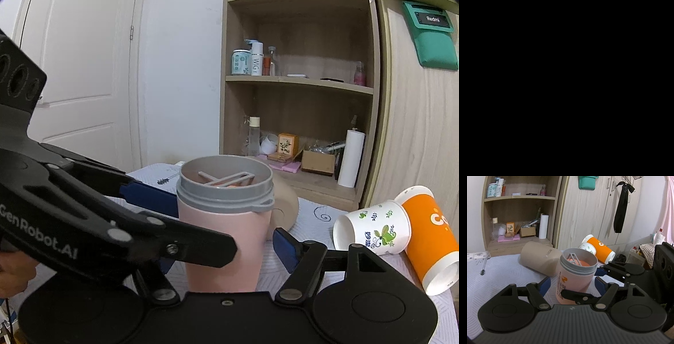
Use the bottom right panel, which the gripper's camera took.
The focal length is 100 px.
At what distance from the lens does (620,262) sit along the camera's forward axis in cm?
19.3

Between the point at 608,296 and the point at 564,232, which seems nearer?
the point at 608,296

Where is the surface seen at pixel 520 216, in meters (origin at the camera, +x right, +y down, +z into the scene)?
(-0.434, -0.336, 0.691)

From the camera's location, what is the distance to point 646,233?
0.985 metres

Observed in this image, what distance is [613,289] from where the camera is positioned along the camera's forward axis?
8.1 cm

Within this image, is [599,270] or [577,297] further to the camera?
[599,270]

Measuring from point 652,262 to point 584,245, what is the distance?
0.553 meters

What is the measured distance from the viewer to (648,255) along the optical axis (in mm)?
529

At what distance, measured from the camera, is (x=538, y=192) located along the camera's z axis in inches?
26.03

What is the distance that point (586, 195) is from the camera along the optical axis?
1.815ft

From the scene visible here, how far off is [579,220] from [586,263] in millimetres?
537

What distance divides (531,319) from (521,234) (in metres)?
0.693

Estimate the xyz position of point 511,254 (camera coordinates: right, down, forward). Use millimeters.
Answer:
(-375, -11, 523)

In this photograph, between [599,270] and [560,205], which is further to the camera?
[560,205]

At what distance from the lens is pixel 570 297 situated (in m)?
0.140

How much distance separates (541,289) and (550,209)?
62.6 cm

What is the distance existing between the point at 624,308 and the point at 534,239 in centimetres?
70.0

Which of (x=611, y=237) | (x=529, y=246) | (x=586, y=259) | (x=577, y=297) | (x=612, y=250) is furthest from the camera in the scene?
(x=612, y=250)

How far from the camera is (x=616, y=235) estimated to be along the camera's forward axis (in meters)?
0.998

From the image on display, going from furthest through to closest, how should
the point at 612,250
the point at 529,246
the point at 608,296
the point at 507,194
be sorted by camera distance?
the point at 612,250 → the point at 507,194 → the point at 529,246 → the point at 608,296

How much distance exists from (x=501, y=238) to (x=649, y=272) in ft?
2.548

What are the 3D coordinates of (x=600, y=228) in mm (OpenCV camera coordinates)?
(251, -234, 781)

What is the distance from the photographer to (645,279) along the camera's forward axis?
0.125m
